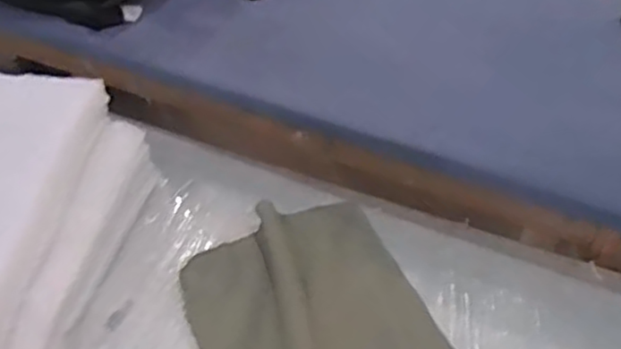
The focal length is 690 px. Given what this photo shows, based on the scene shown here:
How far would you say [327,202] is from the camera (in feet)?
4.06

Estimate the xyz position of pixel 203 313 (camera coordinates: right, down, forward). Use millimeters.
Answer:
(-164, 214, 1032)

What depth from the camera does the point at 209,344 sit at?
995 mm

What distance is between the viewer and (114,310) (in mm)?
1034

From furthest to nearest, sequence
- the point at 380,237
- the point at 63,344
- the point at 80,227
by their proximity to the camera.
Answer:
the point at 380,237
the point at 80,227
the point at 63,344

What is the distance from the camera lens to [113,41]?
1.46m

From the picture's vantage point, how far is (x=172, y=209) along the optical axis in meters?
1.20

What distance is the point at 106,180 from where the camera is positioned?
1.15m

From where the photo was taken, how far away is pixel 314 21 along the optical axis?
149.8cm

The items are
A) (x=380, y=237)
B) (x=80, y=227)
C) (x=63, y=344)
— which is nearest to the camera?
(x=63, y=344)

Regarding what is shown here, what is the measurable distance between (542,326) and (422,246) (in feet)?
0.79

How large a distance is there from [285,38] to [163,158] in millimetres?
388

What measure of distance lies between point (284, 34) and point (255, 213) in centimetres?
46.5

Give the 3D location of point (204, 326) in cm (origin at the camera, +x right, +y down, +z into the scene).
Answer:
(-16.1, 23.0, 101.7)

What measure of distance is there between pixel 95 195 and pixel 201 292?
0.24 meters

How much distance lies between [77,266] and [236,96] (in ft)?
1.75

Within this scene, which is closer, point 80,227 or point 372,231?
point 80,227

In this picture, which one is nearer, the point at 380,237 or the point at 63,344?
the point at 63,344

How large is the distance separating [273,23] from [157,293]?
2.260 ft

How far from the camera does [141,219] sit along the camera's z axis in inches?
46.05

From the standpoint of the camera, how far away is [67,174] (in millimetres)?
1079

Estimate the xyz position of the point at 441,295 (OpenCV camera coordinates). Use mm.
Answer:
(208, 195, 1083)
